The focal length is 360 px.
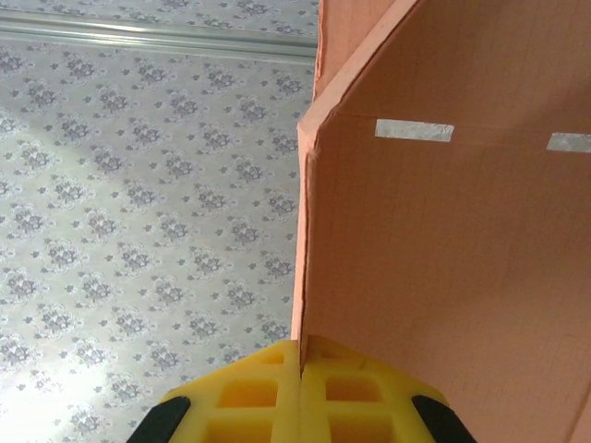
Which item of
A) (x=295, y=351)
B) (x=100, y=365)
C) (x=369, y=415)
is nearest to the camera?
(x=369, y=415)

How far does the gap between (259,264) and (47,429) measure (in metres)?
0.46

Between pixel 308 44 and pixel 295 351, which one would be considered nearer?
pixel 295 351

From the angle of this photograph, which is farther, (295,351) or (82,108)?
(82,108)

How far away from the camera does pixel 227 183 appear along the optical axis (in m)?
0.67

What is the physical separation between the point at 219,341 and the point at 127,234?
0.25 meters

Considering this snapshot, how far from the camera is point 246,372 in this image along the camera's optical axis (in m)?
0.07

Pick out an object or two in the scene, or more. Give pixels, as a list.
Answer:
- raised panel (443, 259)

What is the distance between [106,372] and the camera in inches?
24.91

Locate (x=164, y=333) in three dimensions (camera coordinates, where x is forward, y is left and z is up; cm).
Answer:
(64.4, 23.7, -20.1)

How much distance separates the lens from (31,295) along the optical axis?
63.3cm

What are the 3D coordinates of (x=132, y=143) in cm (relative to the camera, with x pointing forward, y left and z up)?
(66.3, 30.4, 14.5)

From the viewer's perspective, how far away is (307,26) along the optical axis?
0.63m

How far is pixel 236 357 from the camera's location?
0.65 metres

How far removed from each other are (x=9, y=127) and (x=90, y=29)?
23.3cm

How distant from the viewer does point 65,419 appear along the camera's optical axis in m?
0.62

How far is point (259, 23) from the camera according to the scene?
636 millimetres

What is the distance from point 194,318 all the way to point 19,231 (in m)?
0.35
